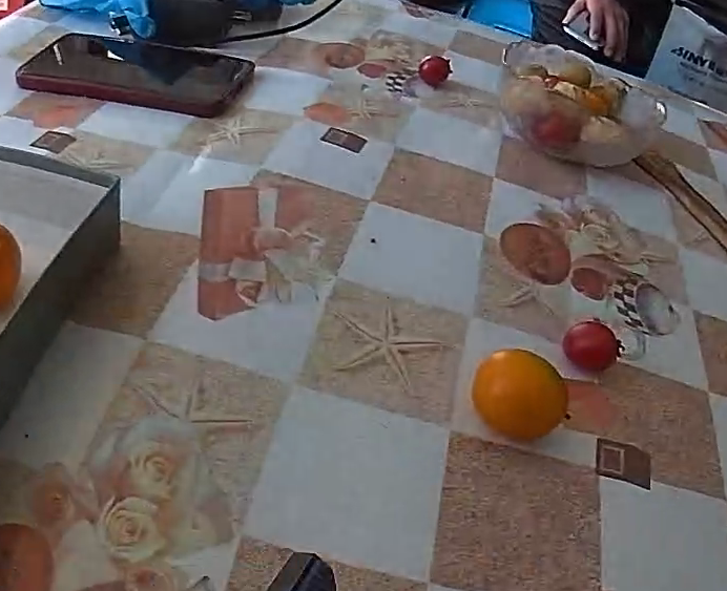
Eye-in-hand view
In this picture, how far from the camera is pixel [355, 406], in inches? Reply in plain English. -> Pixel [355, 406] is at a depth of 9.6in.
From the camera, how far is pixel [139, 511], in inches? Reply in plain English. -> From the lens, pixel [139, 511] is about 7.7in away.
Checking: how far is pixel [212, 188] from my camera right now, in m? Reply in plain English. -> The camera sees pixel [212, 188] at a depth of 0.327m.
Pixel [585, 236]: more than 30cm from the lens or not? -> yes
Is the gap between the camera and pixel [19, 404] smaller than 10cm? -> no
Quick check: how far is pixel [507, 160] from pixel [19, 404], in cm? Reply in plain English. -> As the crow flies, pixel [507, 160] to pixel [19, 404] is 32.0cm.
